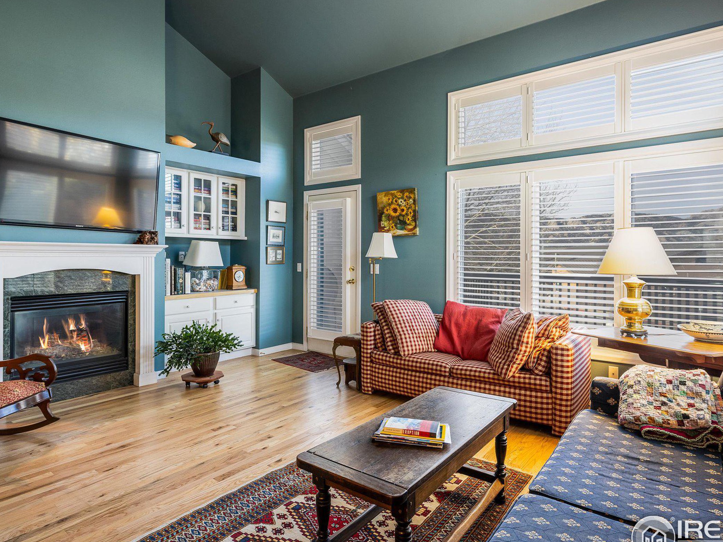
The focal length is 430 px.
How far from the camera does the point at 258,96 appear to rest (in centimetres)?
532

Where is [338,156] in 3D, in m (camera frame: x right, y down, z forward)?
(-0.29, -1.43, 5.40)

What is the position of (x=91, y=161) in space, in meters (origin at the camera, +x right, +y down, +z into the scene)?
(-2.34, -0.95, 3.73)

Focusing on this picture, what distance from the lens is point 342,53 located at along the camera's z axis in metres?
4.87

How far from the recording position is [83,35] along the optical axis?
369 centimetres

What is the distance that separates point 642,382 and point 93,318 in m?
4.14

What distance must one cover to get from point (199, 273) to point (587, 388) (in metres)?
4.16

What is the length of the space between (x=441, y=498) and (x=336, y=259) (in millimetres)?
3565

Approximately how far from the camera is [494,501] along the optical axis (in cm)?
212

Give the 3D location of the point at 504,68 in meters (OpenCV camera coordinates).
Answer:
(1.35, -1.92, 4.14)

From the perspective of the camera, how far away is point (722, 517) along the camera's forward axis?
133 cm

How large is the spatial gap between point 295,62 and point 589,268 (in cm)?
394

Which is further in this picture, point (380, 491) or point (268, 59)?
point (268, 59)

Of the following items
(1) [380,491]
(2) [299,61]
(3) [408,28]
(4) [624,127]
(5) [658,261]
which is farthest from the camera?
(2) [299,61]

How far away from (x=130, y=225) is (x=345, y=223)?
91.6 inches

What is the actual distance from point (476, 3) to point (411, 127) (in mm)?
1297

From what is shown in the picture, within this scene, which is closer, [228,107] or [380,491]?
[380,491]

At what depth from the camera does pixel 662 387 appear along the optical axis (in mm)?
2016

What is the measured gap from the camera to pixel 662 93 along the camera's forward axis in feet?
11.2

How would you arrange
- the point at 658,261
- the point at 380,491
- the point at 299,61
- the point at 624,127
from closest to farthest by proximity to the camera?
the point at 380,491 → the point at 658,261 → the point at 624,127 → the point at 299,61

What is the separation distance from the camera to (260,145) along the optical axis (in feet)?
17.5

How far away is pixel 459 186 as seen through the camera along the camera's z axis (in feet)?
14.6

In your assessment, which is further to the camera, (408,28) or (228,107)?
(228,107)
